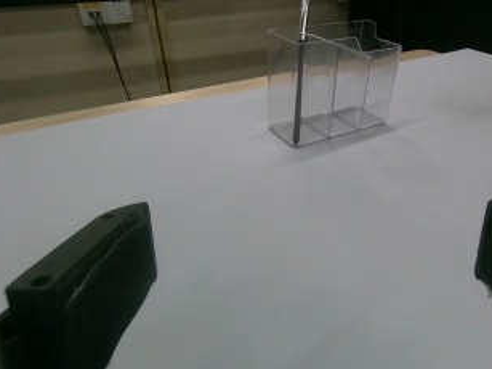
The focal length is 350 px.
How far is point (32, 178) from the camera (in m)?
0.304
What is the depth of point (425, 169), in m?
0.322
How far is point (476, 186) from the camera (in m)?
0.299
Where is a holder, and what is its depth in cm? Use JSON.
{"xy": [346, 60], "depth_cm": 32.1}
